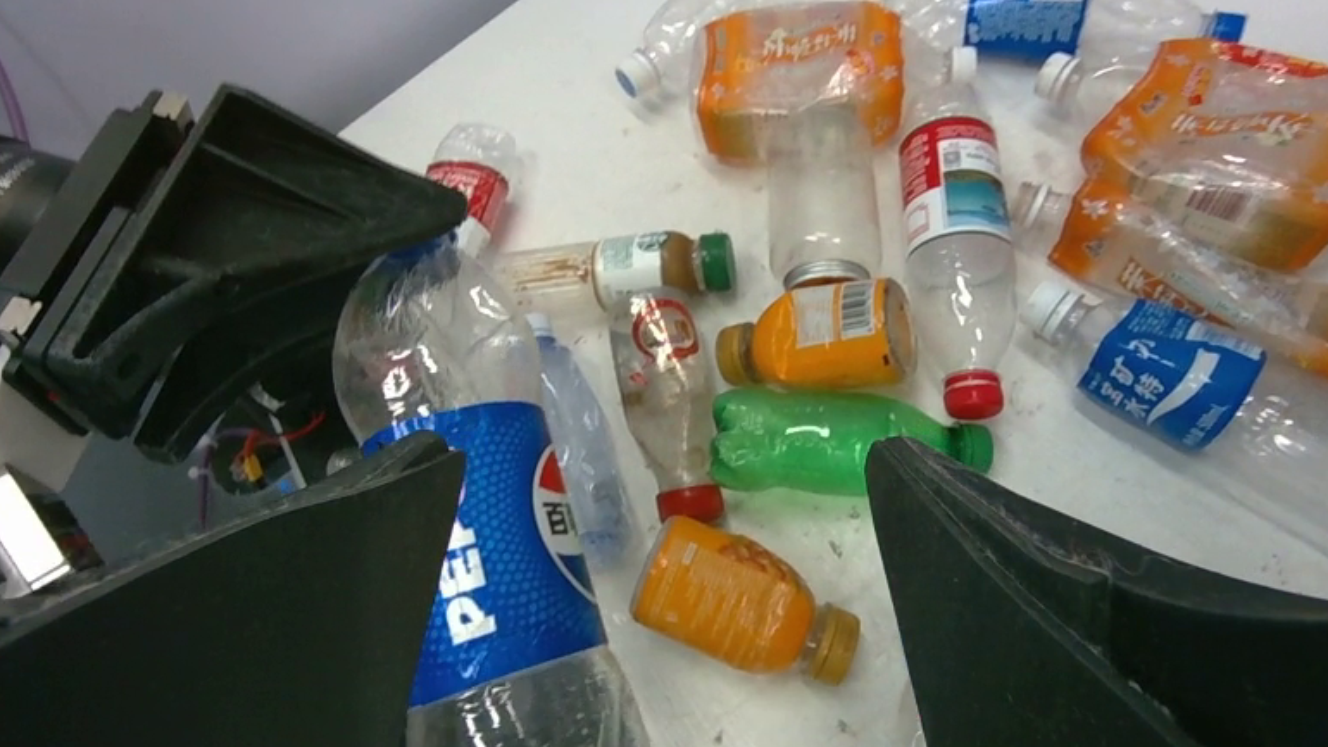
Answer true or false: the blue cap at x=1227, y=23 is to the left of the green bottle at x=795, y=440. false
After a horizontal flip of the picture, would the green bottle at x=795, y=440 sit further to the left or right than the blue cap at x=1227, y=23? right
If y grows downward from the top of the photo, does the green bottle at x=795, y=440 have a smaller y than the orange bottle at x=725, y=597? yes
